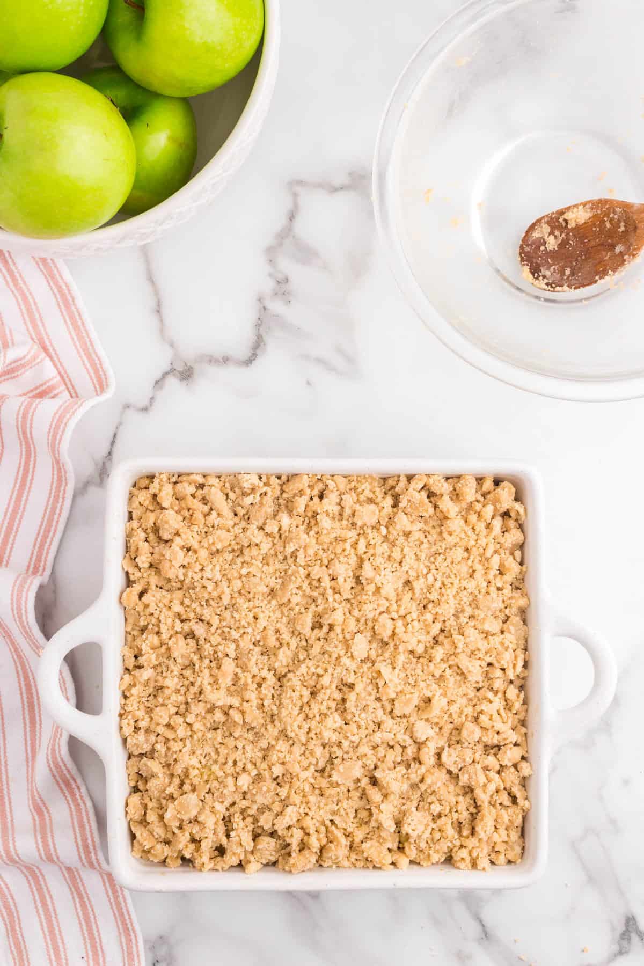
> Tell me the distance from the viewpoint to the baking dish handle at pixel (53, 680). Answer in centimeters. Round it.
~78 cm
> Where along the depth axis is the square white baking dish at pixel (324, 878), counting from the camera? Answer in centimeters. Round it.
~79 cm
> Does the green apple at pixel (151, 136) sit beyond the 50 cm mark from the camera? Reply YES or NO.
YES
> If I'm looking through this camera, how far away is pixel (29, 206)? Answer in centimeters. Round it.
~74 cm
> At what distance from the camera does pixel (82, 497) appear? Answer in centimeters. Round it.
~88 cm
